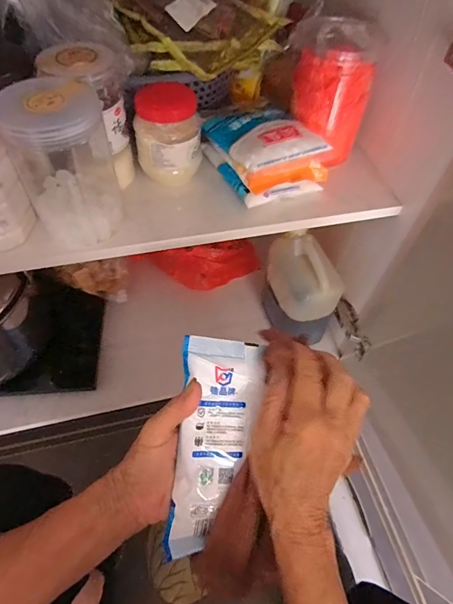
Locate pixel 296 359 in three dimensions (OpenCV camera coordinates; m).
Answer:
(0.056, 0.047, 0.305)

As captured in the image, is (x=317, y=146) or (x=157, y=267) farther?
(x=157, y=267)

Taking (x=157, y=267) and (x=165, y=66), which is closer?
(x=165, y=66)

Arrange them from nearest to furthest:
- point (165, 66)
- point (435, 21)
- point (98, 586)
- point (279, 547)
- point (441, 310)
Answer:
point (279, 547)
point (435, 21)
point (165, 66)
point (98, 586)
point (441, 310)

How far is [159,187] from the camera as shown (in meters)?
0.522

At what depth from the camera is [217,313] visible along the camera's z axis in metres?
0.855

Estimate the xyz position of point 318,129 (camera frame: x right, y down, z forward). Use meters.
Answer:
(0.123, -0.233, 0.509)

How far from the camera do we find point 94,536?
11.37 inches

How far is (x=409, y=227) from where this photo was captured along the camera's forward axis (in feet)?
1.683

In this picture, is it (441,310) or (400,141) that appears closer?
(400,141)

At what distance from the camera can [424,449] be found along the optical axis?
32.03 inches

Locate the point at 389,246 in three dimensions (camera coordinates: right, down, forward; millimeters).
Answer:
(238, -81, 552)

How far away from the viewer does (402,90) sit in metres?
0.471

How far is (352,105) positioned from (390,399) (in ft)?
2.128

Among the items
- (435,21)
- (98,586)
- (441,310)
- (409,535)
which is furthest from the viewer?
(441,310)

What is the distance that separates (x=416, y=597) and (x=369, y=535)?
10.4cm

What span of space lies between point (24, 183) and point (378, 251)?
19.31 inches

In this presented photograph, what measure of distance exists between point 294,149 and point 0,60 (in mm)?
397

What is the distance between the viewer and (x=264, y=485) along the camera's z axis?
10.78 inches

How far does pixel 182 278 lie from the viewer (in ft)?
2.660

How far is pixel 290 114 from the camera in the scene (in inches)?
20.05

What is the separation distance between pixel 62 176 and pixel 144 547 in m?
0.588

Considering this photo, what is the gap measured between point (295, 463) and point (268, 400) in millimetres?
49
